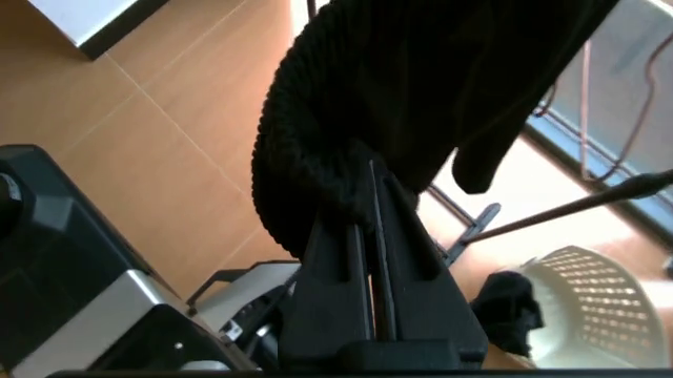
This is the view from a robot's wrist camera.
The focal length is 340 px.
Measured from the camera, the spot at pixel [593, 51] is 1.0m away.
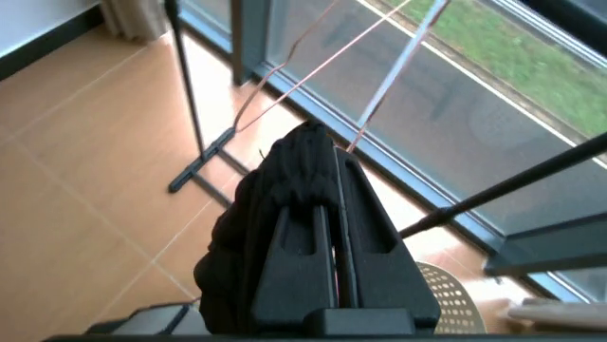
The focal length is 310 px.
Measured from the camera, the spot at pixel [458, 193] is 1.4m away.
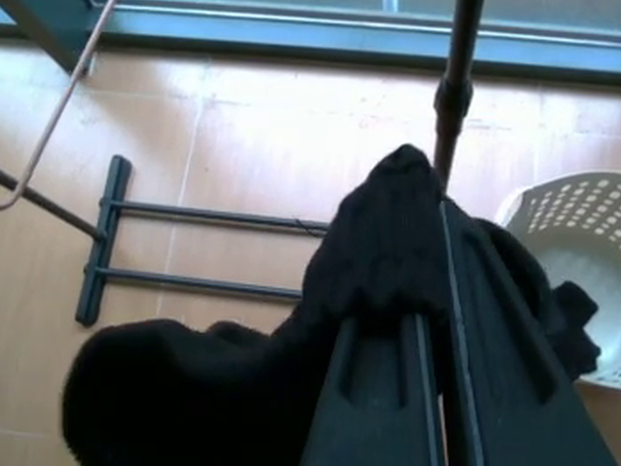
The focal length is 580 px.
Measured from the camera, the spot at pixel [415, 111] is 1.4m away.
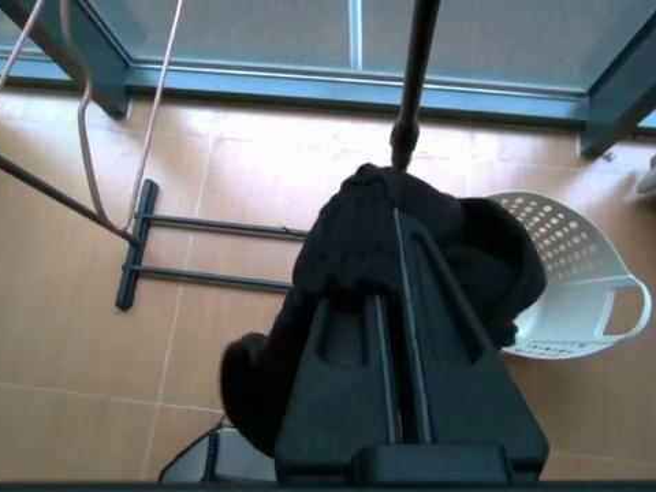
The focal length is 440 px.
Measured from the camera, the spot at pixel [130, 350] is 1.3m away.
